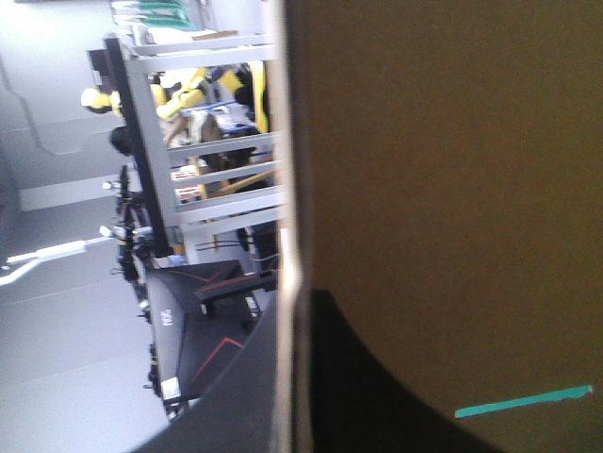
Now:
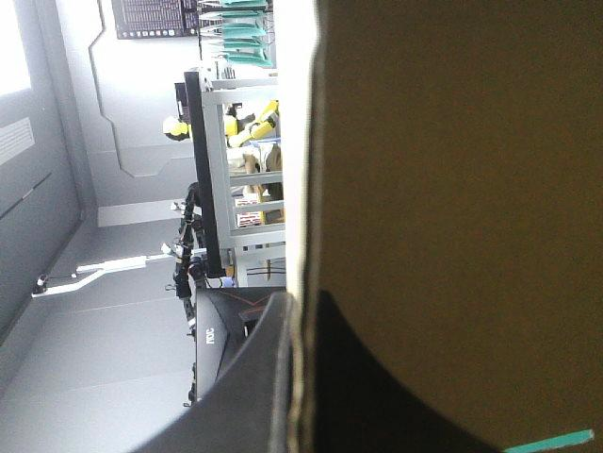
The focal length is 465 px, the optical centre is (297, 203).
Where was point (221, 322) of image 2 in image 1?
[177, 302]
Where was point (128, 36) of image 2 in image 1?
[27, 0]
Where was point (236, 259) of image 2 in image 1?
[183, 236]
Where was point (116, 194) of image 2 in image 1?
[37, 175]
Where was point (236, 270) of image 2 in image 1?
[185, 247]
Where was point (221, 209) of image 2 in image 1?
[162, 187]
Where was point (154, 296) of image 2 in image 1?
[98, 280]
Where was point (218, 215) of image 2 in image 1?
[159, 194]
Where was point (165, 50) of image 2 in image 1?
[71, 14]
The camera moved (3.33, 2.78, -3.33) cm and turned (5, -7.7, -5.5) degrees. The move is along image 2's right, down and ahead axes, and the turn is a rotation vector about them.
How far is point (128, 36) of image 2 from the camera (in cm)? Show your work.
Match in image 1: (27, 0)
Lens distortion: small
Corrected for the turn = (27, 0) rotated by (-5, 7.7, 5.5) degrees = (129, 38)
Parallax in y = 38 - 36 = 2 px, too small to triangulate
Depth by eye ≈ 457.9 cm
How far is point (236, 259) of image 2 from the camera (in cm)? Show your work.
Match in image 1: (183, 236)
Lens distortion: small
Corrected for the turn = (183, 236) rotated by (-5, 7.7, 5.5) degrees = (242, 268)
Parallax in y = 268 - 259 = 9 px, too small to triangulate
Depth by eye ≈ 202.6 cm
